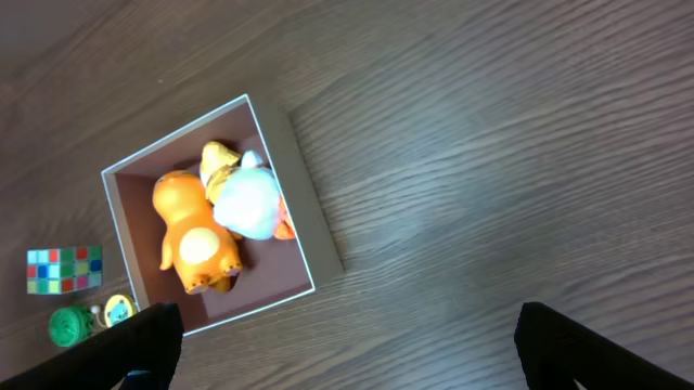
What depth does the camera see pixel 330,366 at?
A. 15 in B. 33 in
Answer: A
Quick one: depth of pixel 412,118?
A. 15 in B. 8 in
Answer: A
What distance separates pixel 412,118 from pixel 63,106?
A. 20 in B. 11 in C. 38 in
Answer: A
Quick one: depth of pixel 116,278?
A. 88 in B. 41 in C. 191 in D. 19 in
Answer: D
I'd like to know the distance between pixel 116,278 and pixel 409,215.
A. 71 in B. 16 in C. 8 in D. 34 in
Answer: B
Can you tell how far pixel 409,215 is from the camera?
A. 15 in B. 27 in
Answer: A
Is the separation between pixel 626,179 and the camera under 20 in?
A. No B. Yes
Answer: B
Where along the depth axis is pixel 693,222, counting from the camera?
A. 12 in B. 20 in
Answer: A
